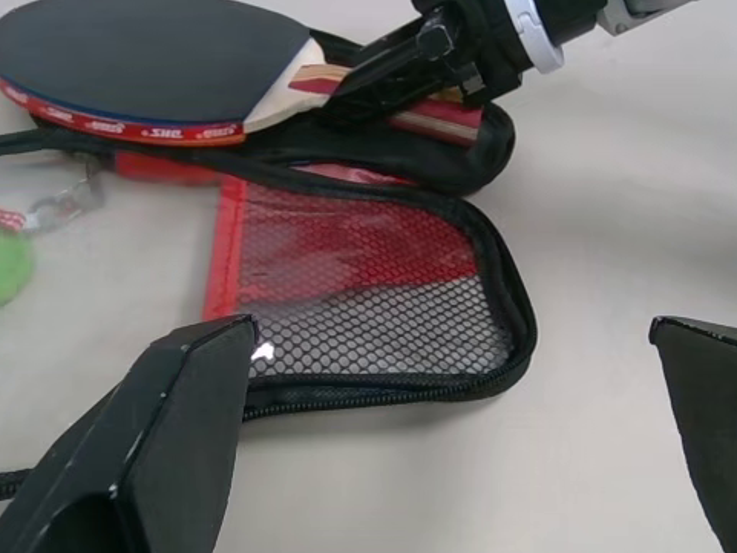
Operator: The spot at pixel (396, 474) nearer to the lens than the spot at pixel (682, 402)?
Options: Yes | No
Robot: No
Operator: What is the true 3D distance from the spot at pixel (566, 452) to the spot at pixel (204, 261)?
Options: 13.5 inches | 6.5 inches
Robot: 6.5 inches
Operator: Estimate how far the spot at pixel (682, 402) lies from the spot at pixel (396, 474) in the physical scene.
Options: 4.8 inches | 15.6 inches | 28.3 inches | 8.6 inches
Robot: 4.8 inches
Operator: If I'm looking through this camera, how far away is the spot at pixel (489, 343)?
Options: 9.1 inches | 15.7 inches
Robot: 9.1 inches
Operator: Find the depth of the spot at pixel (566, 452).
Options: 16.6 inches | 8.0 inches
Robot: 8.0 inches
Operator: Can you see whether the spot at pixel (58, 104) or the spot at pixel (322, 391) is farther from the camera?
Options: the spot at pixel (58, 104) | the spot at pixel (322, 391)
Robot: the spot at pixel (58, 104)
